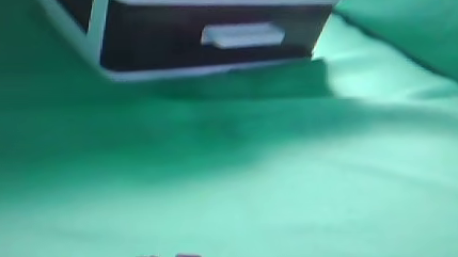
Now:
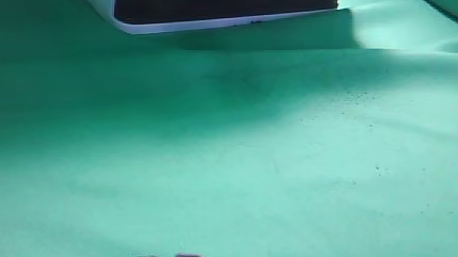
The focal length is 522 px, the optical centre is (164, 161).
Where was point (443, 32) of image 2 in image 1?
[412, 80]
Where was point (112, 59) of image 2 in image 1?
[98, 107]
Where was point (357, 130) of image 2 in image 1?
[330, 176]
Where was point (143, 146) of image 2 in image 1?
[127, 192]
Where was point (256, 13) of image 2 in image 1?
[236, 62]
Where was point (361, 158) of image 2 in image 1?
[334, 203]
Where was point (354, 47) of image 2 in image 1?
[328, 96]
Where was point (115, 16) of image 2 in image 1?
[101, 65]
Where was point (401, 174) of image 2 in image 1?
[372, 218]
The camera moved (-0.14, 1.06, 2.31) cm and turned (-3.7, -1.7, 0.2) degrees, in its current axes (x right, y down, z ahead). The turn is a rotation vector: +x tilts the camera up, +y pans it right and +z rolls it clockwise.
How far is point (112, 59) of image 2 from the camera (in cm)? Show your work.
Same point in image 1: (98, 107)
Lens distortion: small
With the camera's turn undone = (98, 107) rotated by (3.7, 1.7, -0.2) degrees = (113, 73)
Shift in y = 73 − 59 = 14 px
Pixels from centre = 73 − 161 = -88 px
Depth = (focal length × move down − pixels from centre × move ahead) ÷ shift = (522 × 1.06 − (-88) × 2.31) ÷ 14 = (553.32 − (-203.28)) ÷ 14 = 756.6 ÷ 14 = 54.0 cm
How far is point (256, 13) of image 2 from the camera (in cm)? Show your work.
Same point in image 1: (236, 62)
Lens distortion: small
With the camera's turn undone = (236, 62) rotated by (3.7, 1.7, -0.2) degrees = (253, 26)
Shift in y = 26 − 13 = 13 px
Pixels from centre = 26 − 161 = -135 px
Depth = (focal length × move down − pixels from centre × move ahead) ÷ shift = (522 × 1.06 − (-135) × 2.31) ÷ 13 = (553.32 − (-311.85)) ÷ 13 = 865.17 ÷ 13 = 66.6 cm
